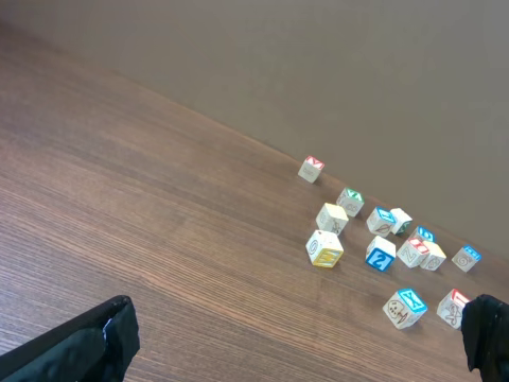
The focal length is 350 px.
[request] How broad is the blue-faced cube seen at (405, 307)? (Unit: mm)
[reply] Approximately 41mm.
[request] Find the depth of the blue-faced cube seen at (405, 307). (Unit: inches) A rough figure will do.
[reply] About 15in from the camera.
